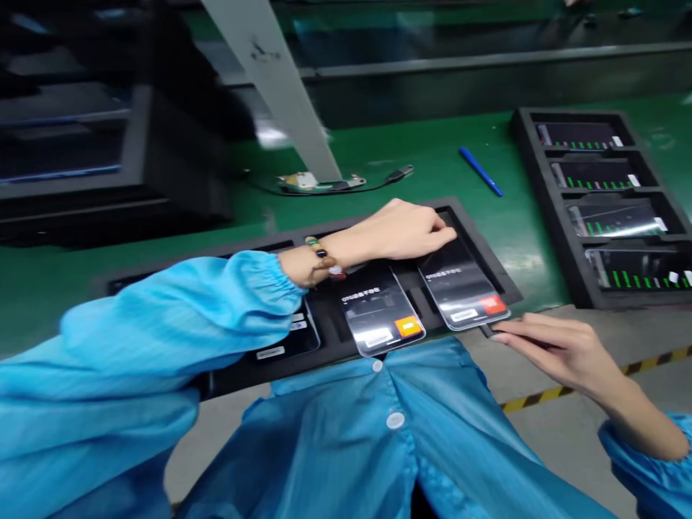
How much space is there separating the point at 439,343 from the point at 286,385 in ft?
0.959

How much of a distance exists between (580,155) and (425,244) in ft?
1.384

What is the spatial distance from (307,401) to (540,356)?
29.9cm

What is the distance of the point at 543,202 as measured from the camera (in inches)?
11.57

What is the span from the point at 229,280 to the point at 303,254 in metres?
0.056

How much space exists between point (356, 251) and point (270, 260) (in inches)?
2.73

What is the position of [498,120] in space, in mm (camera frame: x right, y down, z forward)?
(296, -369, 377)

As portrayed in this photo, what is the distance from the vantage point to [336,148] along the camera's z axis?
42.5cm

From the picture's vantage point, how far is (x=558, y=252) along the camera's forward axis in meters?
0.269

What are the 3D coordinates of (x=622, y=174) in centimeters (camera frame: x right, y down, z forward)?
(47.6, -20.1, 27.4)

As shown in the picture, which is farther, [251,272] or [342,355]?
[342,355]

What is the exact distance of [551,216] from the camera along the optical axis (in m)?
0.277

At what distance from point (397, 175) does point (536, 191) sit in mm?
240

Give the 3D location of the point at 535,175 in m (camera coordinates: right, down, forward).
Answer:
(0.316, -0.191, 0.306)

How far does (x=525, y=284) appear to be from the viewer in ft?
0.892

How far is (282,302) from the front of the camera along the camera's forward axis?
0.204m

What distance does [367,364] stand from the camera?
0.369 metres

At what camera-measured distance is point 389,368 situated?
0.334 m

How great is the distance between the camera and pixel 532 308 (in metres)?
0.258
